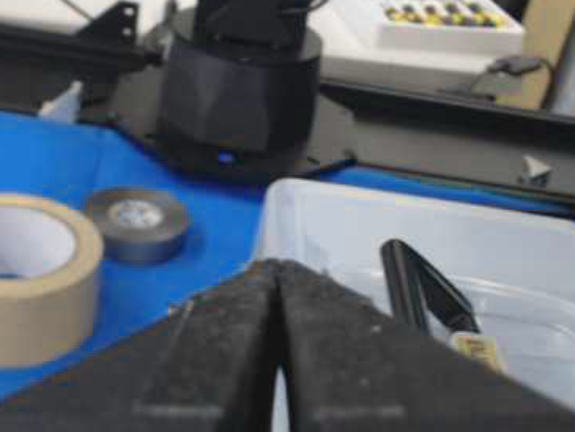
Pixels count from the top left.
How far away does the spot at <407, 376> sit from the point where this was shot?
I'd estimate 9.9 centimeters.
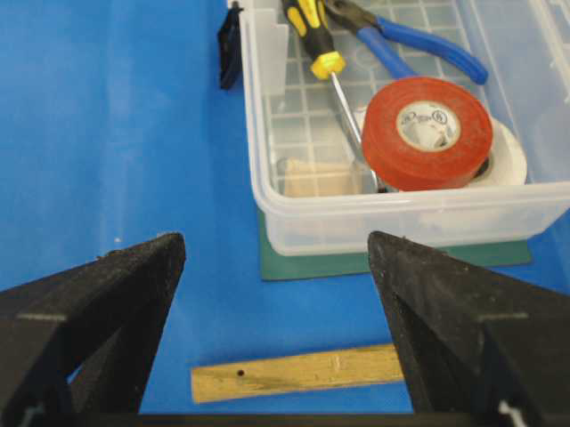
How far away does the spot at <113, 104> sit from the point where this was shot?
I'd estimate 40.0 centimeters.
